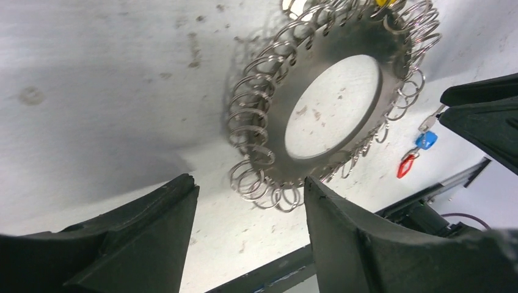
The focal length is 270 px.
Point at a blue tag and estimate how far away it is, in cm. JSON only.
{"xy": [425, 141], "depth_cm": 31.8}
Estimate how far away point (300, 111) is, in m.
0.172
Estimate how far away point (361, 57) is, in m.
0.168
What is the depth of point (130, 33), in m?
0.096
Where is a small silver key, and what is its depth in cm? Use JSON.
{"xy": [429, 122], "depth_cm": 29.3}
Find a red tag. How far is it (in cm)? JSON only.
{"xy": [405, 166], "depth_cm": 34.4}
